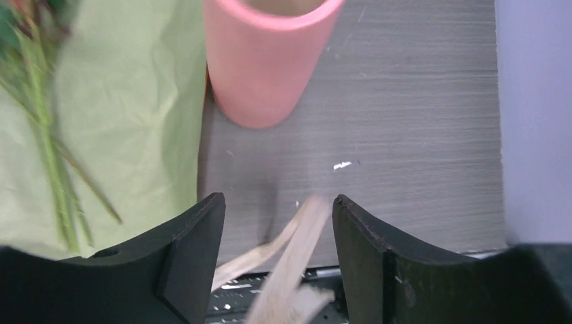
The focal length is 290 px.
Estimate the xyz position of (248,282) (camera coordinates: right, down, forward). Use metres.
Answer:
(-0.050, 0.170, 0.424)

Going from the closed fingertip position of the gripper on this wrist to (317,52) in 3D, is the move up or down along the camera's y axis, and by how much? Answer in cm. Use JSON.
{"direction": "up", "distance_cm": 10.2}

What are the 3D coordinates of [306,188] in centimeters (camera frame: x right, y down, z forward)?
(3.6, 3.4, 43.9)

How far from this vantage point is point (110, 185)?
39.8 centimetres

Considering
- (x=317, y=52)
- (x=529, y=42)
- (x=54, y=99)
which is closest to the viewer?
(x=317, y=52)

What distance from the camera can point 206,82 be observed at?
16.19 inches

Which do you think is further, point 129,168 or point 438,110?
point 438,110

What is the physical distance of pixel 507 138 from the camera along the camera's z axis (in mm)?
486

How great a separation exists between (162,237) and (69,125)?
0.40m

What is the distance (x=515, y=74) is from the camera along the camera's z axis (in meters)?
0.47

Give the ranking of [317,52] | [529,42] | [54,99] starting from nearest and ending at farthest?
[317,52]
[54,99]
[529,42]

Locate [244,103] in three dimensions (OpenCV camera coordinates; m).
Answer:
(-0.040, -0.065, 0.304)

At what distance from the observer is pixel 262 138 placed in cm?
43.1

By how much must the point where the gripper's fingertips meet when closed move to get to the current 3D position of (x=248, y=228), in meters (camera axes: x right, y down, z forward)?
(-0.047, 0.073, 0.277)

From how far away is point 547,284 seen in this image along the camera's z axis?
3.3cm

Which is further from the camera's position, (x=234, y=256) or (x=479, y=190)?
(x=479, y=190)

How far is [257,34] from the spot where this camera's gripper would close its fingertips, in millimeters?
95

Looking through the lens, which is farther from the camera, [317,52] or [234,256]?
[234,256]

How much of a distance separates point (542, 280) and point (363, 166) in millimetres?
429

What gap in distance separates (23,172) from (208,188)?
24.0 cm

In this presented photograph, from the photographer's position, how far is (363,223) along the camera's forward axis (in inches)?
4.00

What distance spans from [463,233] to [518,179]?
0.13 m

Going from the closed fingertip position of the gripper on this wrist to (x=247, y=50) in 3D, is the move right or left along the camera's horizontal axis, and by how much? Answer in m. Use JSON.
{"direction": "left", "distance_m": 0.020}

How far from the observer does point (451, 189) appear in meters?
0.47

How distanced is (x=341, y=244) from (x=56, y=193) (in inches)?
16.52

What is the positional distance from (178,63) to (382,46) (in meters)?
0.31

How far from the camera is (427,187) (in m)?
0.47
